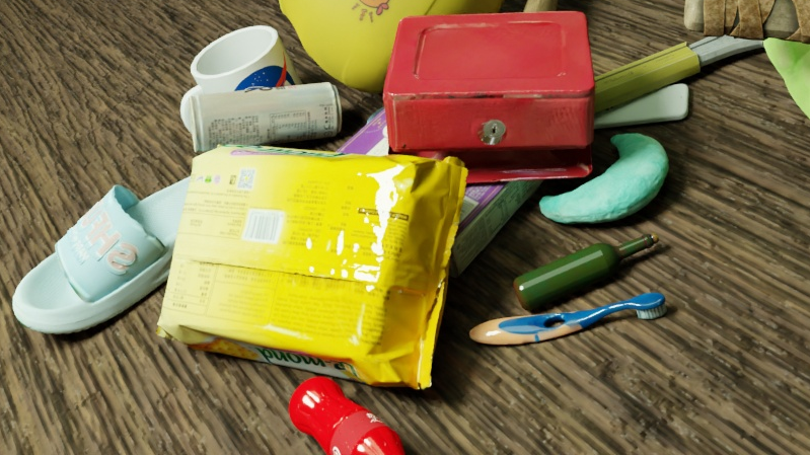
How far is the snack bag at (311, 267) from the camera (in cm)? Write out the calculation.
Edge pixels: (178, 230), (447, 277)
True size parallel to the image plane ≈ 19.3 cm
Apparent size = sqrt((447 - 178)^2 + (277 - 230)^2) = 273 px
Focal length ≈ 930 px
Distance from the camera = focal length * true size / apparent size = 930 * 19.3 / 273 = 65.7 cm
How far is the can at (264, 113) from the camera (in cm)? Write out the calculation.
Edge pixels: (191, 124), (341, 107)
True size parallel to the image plane ≈ 14.3 cm
Apparent size = sqrt((341 - 191)^2 + (124 - 107)^2) = 151 px
Distance from the camera = focal length * true size / apparent size = 930 * 14.3 / 151 = 88.1 cm
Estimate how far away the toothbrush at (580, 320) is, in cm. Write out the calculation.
Edge pixels: (471, 338), (665, 305)
True size parallel to the image plane ≈ 13.1 cm
Apparent size = sqrt((665 - 471)^2 + (338 - 305)^2) = 197 px
Distance from the camera = focal length * true size / apparent size = 930 * 13.1 / 197 = 61.8 cm
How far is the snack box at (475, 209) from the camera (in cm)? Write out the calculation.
Edge pixels: (377, 110), (499, 231)
True size parallel to the image plane ≈ 13.9 cm
Apparent size = sqrt((499 - 377)^2 + (231 - 110)^2) = 172 px
Distance from the camera = focal length * true size / apparent size = 930 * 13.9 / 172 = 75.2 cm
